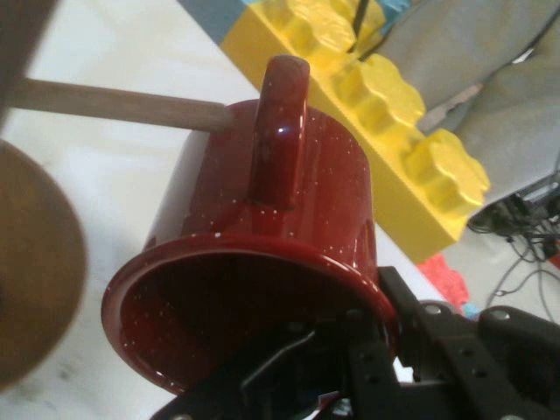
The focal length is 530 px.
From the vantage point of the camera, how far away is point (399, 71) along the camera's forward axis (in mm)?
823

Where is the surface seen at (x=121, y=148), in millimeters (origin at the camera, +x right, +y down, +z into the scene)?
(-102, -39, 339)

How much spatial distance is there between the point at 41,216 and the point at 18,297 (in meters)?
0.045

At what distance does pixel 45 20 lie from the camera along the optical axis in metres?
0.131

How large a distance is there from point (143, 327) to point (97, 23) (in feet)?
0.924

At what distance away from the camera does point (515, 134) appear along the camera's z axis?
2.637 feet

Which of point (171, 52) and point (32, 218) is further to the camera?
point (171, 52)

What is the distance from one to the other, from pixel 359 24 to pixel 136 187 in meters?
0.582

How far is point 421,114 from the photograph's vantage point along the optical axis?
75.8cm

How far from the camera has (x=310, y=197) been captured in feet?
0.499

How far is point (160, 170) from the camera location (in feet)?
1.146

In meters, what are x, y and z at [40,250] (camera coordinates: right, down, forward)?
(-0.117, 0.020, 0.261)

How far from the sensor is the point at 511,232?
1756mm

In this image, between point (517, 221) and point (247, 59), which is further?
point (517, 221)

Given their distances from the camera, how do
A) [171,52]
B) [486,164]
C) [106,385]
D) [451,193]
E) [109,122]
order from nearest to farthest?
1. [106,385]
2. [109,122]
3. [171,52]
4. [451,193]
5. [486,164]

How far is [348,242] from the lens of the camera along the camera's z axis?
14.8 centimetres

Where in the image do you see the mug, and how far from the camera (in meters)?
[262,227], 0.138 meters

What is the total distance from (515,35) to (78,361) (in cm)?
75.4
